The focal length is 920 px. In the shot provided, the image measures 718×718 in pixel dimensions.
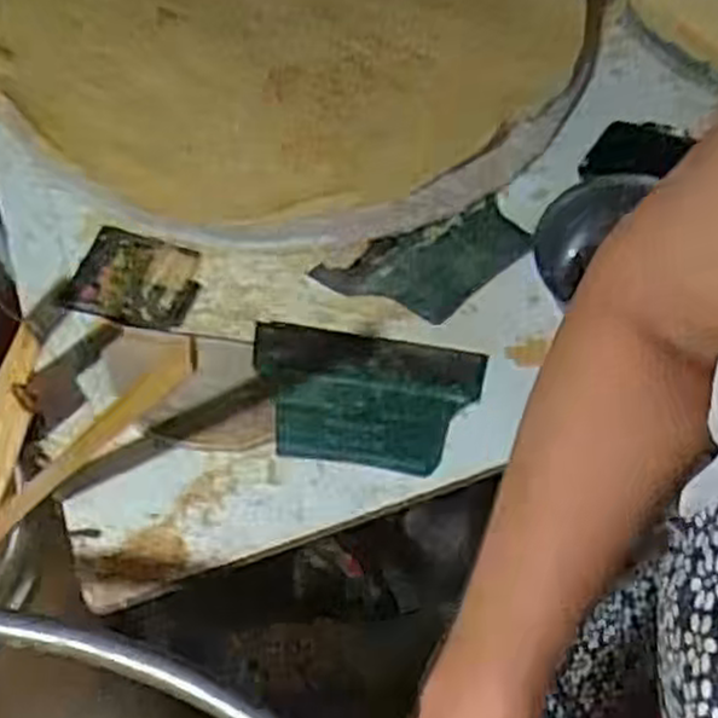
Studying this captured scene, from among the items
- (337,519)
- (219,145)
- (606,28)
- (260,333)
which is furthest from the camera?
(606,28)

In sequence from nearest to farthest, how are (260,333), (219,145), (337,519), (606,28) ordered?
1. (337,519)
2. (260,333)
3. (219,145)
4. (606,28)

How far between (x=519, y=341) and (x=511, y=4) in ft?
1.505

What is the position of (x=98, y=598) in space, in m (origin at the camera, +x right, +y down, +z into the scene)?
(-0.192, 0.177, 0.686)

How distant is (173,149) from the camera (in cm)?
89.0

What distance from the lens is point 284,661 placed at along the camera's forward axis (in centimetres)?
111.5

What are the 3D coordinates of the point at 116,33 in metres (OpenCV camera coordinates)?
(-0.254, -0.342, 0.977)

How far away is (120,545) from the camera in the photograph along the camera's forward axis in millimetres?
705

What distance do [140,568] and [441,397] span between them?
10.68 inches

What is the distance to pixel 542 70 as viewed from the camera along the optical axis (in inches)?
39.68

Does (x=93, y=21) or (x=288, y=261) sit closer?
(x=288, y=261)

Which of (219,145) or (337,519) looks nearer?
(337,519)

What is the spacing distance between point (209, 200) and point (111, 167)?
9.6cm

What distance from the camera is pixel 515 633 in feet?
1.300

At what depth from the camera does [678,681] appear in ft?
0.995

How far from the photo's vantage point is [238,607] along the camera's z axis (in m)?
1.195

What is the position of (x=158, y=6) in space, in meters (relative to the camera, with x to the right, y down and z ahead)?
(-0.217, -0.383, 1.011)

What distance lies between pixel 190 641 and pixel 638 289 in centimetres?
88.1

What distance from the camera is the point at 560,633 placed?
0.396m

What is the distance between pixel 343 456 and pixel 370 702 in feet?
1.657

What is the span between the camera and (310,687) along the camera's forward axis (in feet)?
3.629

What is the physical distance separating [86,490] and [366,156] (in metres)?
0.414
